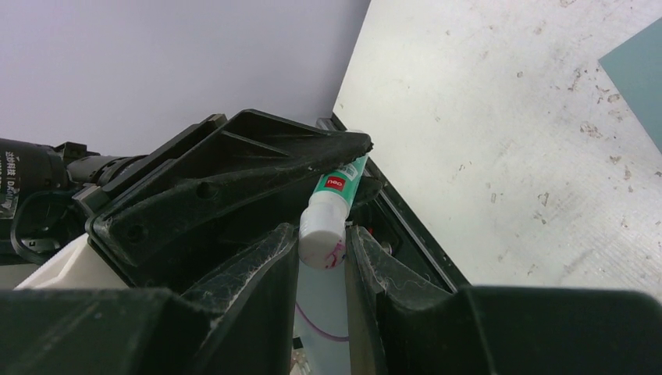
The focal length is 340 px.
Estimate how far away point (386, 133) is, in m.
0.597
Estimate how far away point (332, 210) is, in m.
0.142
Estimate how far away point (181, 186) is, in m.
0.147
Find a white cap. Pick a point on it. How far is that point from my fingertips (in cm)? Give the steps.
Where the fingertips would meet: at (321, 228), depth ≈ 14.9 cm
White cap: at (322, 250), depth ≈ 13.3 cm
Forward = object depth - fingertip depth = 13.3 - 14.9 = -1.6 cm
Right of the fingertips ≈ 0.1 cm
Down from the fingertips ≈ 0.7 cm
Straight-line distance = sqrt(forward^2 + right^2 + down^2) = sqrt((-1.6)^2 + 0.1^2 + 0.7^2) = 1.7 cm
